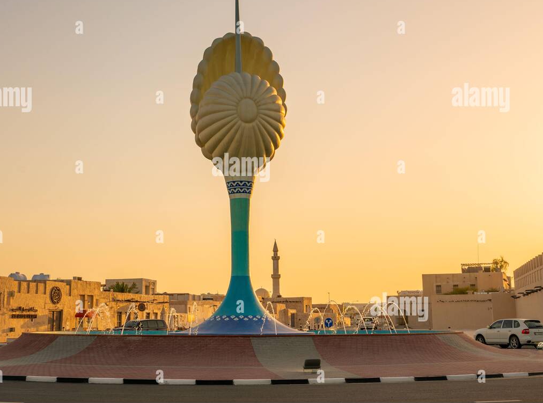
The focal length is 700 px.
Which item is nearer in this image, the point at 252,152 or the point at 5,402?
the point at 5,402

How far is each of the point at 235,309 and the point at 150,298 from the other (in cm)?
4896

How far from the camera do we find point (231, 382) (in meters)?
17.8

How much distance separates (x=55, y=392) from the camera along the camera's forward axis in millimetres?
15253

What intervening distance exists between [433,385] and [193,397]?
6.25m

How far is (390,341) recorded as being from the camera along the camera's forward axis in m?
23.7

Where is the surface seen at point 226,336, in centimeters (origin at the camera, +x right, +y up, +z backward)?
(-148, -446, -2308)

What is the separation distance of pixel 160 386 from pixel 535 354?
17670 mm

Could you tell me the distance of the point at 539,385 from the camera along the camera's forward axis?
17091 mm

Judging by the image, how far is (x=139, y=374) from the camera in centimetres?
1920

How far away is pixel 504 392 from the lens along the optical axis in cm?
1545

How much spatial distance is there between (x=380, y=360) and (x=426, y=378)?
14.2 feet

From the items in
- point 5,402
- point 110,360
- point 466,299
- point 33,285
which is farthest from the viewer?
point 466,299

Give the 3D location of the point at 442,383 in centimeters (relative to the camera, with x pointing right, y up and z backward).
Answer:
(429, -457, -1786)

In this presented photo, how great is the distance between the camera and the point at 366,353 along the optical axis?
23.4 metres

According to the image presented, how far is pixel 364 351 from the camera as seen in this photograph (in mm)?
23428

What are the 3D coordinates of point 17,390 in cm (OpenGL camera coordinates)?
(-573, -426, -1560)

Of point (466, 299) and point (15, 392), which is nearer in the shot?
point (15, 392)

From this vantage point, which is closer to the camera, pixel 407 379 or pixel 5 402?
pixel 5 402

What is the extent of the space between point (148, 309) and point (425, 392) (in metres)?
60.8

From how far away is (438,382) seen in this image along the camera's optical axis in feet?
59.9

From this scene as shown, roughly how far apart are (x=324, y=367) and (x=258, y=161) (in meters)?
11.1

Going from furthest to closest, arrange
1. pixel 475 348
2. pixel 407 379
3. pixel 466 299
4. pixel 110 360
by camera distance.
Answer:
pixel 466 299 → pixel 475 348 → pixel 110 360 → pixel 407 379
